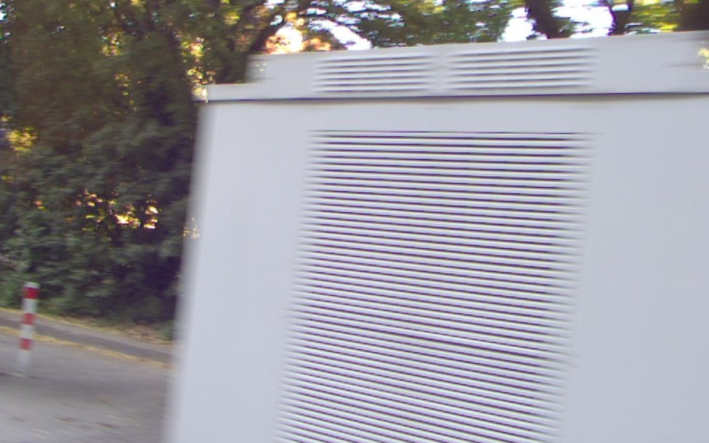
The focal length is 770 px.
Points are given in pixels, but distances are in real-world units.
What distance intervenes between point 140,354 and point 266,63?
6.09 metres

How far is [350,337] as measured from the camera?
151 inches

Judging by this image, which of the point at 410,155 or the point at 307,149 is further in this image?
the point at 307,149

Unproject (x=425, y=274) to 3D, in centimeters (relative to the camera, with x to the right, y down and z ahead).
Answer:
(34, 25, 369)

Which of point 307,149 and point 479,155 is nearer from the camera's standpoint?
point 479,155

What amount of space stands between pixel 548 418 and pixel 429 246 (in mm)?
926

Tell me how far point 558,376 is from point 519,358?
0.61 feet

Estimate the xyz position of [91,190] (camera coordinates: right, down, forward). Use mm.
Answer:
(-4012, -455, 11662)

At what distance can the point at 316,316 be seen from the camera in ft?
12.9

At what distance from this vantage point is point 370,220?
3.85m

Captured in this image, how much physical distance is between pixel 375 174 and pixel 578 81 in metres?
1.03

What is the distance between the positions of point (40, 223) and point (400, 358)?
10176 millimetres

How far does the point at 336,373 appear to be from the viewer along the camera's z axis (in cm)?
384

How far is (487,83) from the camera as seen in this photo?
3595 millimetres

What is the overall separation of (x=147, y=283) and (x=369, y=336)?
9680 millimetres

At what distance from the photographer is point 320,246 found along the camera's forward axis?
157 inches

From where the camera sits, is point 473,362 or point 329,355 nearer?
point 473,362

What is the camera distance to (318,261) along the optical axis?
13.1 feet

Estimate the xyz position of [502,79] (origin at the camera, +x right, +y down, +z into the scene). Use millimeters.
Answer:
(672, -614, 3590)

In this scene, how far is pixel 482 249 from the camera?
3.54 m

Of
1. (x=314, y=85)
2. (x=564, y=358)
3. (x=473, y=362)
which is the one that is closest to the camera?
(x=564, y=358)

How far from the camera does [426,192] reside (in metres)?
3.69

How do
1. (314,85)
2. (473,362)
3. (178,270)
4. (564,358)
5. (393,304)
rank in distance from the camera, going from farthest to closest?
(178,270) → (314,85) → (393,304) → (473,362) → (564,358)
